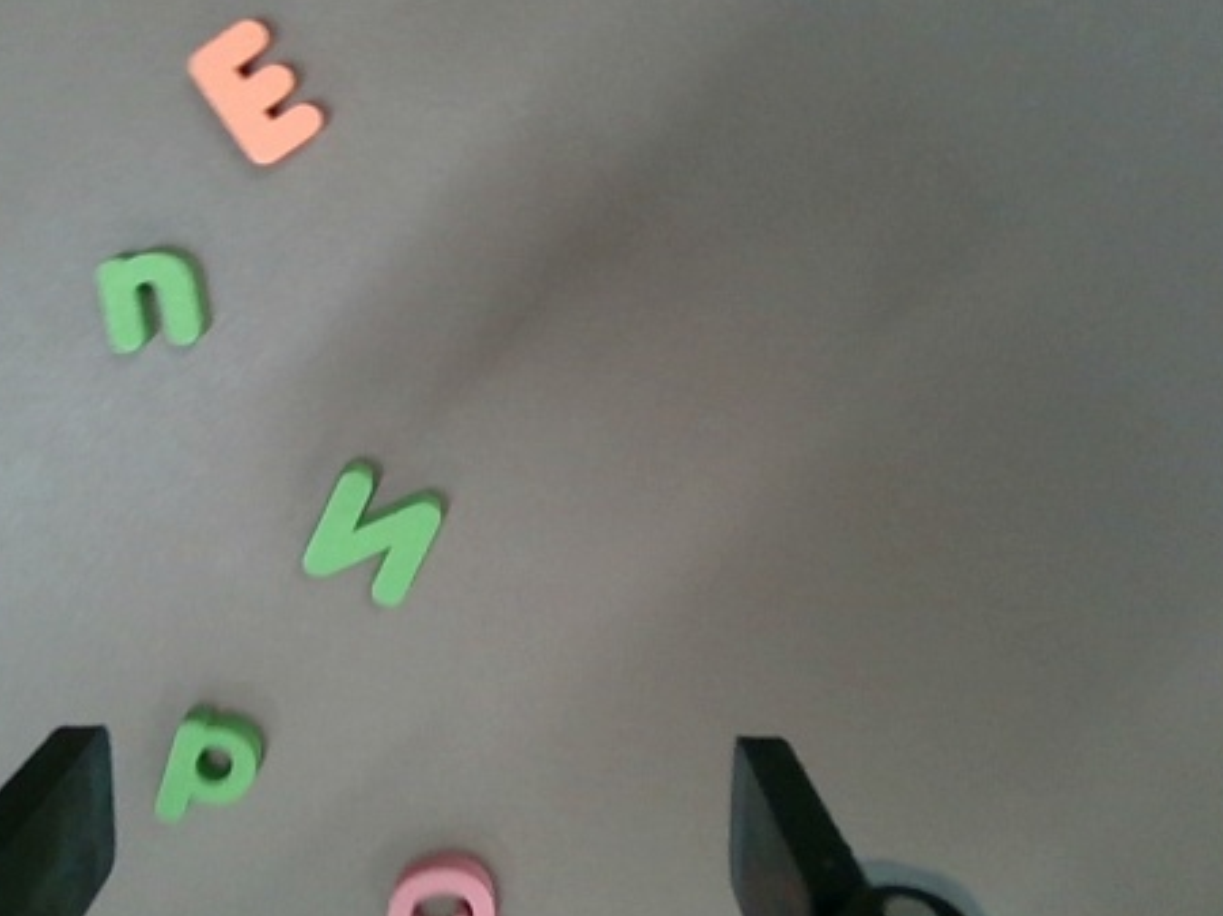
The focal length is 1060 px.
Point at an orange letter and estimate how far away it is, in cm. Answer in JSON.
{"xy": [243, 99], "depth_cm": 25.7}
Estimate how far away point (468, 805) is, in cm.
31.1
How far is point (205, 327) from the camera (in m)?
0.273
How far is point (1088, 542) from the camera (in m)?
0.303
